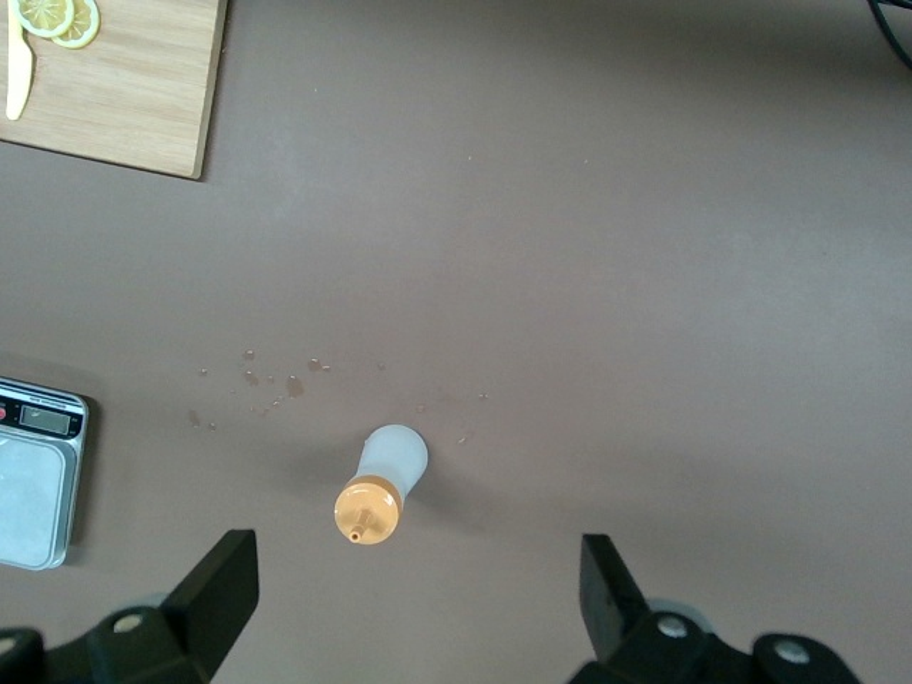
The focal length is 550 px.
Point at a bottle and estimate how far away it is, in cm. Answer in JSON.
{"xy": [394, 456], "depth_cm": 53.1}
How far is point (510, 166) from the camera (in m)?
0.570
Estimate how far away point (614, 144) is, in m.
0.563
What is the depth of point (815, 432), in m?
0.583
